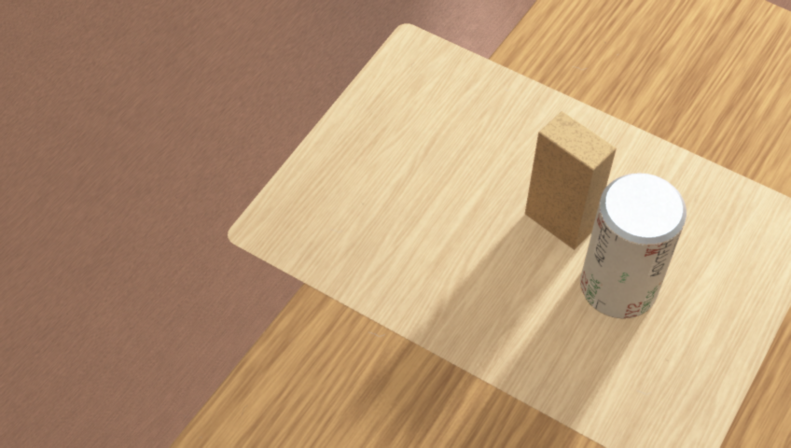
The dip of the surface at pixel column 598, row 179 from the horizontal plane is 90 degrees.
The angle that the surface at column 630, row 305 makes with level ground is 90 degrees.
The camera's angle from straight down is 34 degrees.
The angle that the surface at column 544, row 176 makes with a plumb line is 0 degrees.
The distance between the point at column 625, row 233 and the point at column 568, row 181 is 89 mm.
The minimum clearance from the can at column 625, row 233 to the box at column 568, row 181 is 17 mm.
